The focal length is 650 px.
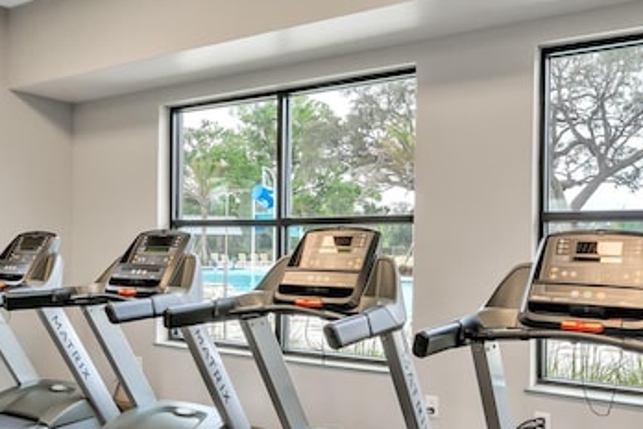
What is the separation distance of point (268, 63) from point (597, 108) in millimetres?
2117

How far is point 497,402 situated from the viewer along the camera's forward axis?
2970mm

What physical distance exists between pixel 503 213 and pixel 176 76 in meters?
2.64

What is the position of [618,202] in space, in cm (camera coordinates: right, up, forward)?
(157, 6, 367)

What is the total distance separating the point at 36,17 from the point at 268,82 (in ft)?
6.54

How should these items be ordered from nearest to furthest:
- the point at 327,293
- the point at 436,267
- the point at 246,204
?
the point at 327,293 → the point at 436,267 → the point at 246,204

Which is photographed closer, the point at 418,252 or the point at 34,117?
the point at 418,252

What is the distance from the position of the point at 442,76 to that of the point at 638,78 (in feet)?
3.34

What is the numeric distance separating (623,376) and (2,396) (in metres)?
4.06

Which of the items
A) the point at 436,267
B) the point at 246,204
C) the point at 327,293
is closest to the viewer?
the point at 327,293

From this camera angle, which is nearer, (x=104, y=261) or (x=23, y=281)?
(x=23, y=281)

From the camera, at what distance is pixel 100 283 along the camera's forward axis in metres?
4.12

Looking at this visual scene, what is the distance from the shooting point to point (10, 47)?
17.0 feet

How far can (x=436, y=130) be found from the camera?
400cm

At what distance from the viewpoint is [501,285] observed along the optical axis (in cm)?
303

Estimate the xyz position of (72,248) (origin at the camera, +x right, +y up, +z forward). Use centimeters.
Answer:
(-223, -31, 564)

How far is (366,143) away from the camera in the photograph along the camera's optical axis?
4.50m

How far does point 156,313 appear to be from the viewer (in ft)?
11.6

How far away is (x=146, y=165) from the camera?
5.26 meters

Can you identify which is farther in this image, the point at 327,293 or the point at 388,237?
the point at 388,237

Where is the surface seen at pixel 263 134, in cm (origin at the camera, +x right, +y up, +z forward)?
(-45, 60, 493)

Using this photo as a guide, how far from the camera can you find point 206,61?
4532mm

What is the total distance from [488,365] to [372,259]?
76 centimetres
